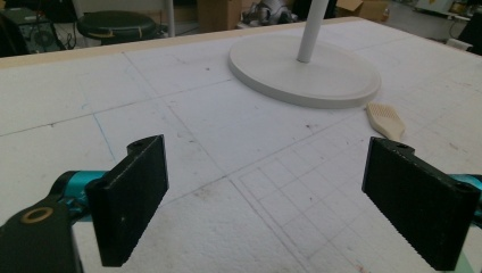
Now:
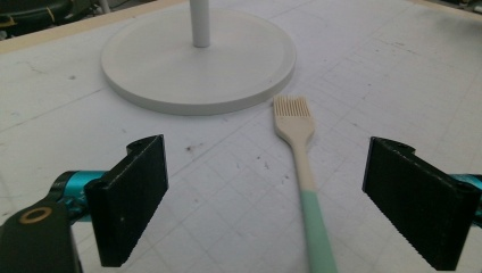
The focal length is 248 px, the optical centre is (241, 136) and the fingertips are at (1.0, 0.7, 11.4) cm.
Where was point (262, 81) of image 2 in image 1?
[357, 91]
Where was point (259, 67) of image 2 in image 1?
[353, 82]
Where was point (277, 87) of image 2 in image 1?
[368, 98]
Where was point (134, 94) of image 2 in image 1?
[262, 84]
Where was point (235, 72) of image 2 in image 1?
[334, 82]
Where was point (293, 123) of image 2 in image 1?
[387, 122]
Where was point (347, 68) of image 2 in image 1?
[422, 95]
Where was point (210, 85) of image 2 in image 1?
[317, 88]
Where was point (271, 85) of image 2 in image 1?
[365, 95]
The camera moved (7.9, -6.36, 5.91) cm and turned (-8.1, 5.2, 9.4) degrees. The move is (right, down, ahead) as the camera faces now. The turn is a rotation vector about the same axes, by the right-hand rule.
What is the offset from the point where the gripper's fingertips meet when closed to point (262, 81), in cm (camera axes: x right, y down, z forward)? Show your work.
In image 1: (357, 91)
Lens distortion: small
Without the rotation = (357, 91) rotated by (8.1, -5.2, -9.4) degrees = (323, 39)
Parallax in x = 323 - 262 = 61 px
Pixels from centre = 323 - 241 = 82 px
Depth = (focal length * move right - pixels from centre * move ahead) / parallax = (248 * 7.9 - 82 * 5.91) / 61 = (1959.2 - 484.62) / 61 = 1474.58 / 61 = 24.2 cm
Right of the camera = (x - centre x) * depth / focal length = (262 - 241) * 24.2 / 248 = 2.0 cm
Down from the camera = (y - centre y) * depth / focal length = (81 - 136) * 24.2 / 248 = -5.4 cm
Offset = (right, down, depth) - fingertips = (2.0, -5.4, 24.2) - (1.0, 0.7, 11.4) = (1.0, -6.1, 12.8) cm
Is that point where the fingertips would close? no
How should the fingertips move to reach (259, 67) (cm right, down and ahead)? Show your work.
In image 1: (353, 82)
Lens distortion: small
Without the rotation = (353, 82) rotated by (8.1, -5.2, -9.4) degrees = (318, 30)
Parallax in x = 318 - 259 = 59 px
Pixels from centre = 318 - 241 = 77 px
Depth = (focal length * move right - pixels from centre * move ahead) / parallax = (248 * 7.9 - 77 * 5.91) / 59 = (1959.2 - 455.07) / 59 = 1504.13 / 59 = 25.5 cm
Right of the camera = (x - centre x) * depth / focal length = (259 - 241) * 25.5 / 248 = 1.9 cm
Down from the camera = (y - centre y) * depth / focal length = (67 - 136) * 25.5 / 248 = -7.1 cm
Offset = (right, down, depth) - fingertips = (1.9, -7.1, 25.5) - (1.0, 0.7, 11.4) = (0.9, -7.8, 14.1) cm
Is that point where the fingertips would close? no
